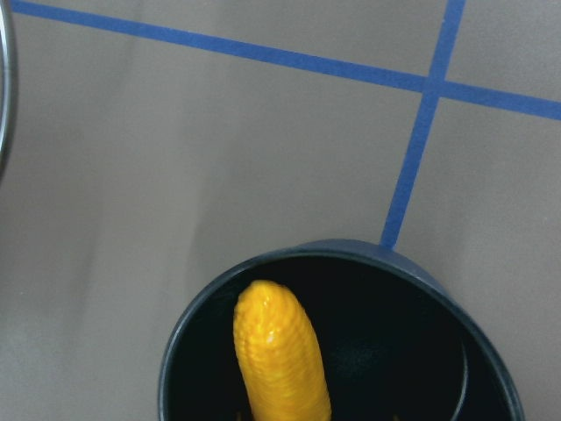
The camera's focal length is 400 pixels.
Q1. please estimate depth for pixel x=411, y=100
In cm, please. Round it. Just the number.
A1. 25

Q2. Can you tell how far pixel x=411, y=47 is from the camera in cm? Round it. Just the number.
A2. 25

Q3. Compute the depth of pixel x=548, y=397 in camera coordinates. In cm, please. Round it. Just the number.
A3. 24

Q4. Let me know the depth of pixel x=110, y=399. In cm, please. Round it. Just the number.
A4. 33

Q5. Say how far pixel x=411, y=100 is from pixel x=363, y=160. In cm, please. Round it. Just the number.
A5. 5

